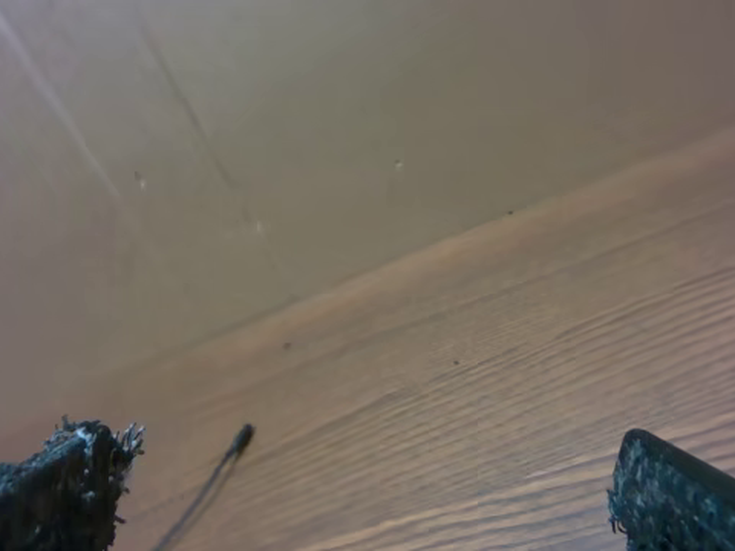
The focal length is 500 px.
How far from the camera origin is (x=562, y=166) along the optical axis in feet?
1.928

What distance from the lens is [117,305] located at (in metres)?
0.675

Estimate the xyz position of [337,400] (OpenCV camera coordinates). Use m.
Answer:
(-0.026, 0.110, 0.438)

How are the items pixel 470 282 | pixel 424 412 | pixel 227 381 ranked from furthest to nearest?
pixel 227 381 > pixel 470 282 > pixel 424 412

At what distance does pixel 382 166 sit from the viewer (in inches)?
23.32

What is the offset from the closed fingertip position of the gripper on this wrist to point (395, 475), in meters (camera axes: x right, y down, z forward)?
(0.018, 0.101, 0.242)

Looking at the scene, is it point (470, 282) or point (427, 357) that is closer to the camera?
point (427, 357)

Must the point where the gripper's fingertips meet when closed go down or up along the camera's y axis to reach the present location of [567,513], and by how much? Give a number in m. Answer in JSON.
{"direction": "down", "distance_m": 0.092}

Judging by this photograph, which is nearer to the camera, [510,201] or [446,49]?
[446,49]

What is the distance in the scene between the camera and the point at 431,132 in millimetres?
575

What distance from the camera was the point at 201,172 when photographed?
60.0 centimetres

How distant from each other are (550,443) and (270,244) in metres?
0.432

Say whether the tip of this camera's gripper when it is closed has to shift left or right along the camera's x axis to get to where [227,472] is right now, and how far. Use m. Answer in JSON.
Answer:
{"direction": "left", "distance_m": 0.119}

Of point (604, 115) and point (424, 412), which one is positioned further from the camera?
point (604, 115)

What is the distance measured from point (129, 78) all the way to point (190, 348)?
34.7 centimetres

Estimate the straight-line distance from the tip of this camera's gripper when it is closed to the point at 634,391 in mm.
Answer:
273

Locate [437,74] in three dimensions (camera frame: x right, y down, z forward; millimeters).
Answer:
(78, -224, 550)

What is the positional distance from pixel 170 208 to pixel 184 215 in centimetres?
1.8

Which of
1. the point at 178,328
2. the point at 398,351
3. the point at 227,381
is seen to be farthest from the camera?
the point at 178,328

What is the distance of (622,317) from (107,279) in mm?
610

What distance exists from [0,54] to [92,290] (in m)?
0.292

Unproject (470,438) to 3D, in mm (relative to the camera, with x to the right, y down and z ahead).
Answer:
(70, 110, 334)

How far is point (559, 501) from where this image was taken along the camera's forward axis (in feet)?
0.880

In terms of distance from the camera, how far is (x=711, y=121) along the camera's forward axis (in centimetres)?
56.3

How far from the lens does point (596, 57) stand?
0.538 m

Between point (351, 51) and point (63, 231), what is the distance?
42.6 centimetres

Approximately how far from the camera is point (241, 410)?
1.615 feet
